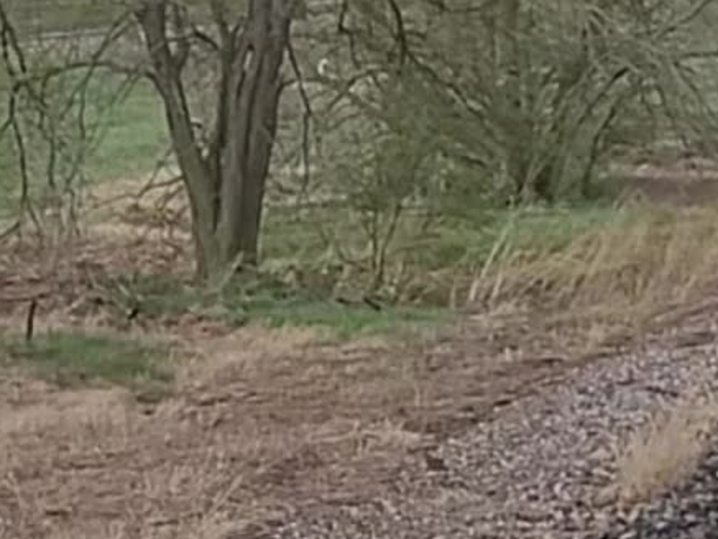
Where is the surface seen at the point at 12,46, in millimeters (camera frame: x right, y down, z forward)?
(-3623, -2330, 23397)

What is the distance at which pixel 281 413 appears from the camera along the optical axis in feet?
58.5

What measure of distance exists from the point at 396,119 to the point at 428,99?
56cm

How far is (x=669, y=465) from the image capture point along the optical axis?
1318cm

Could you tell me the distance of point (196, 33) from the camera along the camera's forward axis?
25.8 meters

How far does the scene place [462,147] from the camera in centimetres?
2834

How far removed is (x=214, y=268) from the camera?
2630 centimetres

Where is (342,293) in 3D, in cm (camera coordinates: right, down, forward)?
(-19, 27, 2522)

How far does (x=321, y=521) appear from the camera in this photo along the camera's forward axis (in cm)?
1317

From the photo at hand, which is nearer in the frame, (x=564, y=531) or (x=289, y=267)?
(x=564, y=531)

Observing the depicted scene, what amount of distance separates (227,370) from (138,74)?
6185 mm

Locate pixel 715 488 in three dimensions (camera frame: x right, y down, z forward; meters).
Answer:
(1.97, 1.22, 12.54)

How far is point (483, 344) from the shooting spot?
2123 centimetres

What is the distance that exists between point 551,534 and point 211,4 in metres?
14.4

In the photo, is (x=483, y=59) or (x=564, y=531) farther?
(x=483, y=59)

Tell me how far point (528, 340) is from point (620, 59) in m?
9.16

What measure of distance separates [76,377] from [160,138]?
746 inches

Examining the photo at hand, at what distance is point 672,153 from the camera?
3734 cm

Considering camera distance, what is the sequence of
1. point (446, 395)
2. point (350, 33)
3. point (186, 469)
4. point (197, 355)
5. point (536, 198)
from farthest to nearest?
point (536, 198) → point (350, 33) → point (197, 355) → point (446, 395) → point (186, 469)

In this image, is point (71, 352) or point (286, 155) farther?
point (286, 155)

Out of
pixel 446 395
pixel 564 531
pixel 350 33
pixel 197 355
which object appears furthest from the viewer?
pixel 350 33

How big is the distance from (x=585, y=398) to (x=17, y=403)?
541cm

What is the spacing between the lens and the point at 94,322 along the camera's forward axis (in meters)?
24.0
